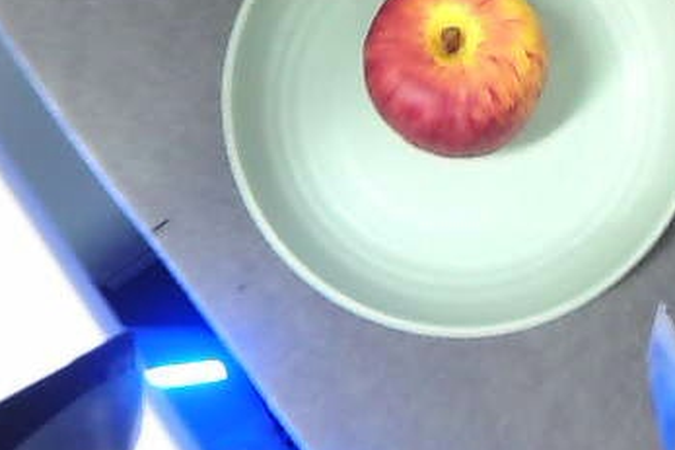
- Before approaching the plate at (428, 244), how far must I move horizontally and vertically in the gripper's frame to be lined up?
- right by 1.2 cm and down by 8.8 cm
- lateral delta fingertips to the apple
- right by 1.9 cm
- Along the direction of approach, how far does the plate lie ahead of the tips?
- 23.1 cm
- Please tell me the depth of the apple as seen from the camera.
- 31.6 cm
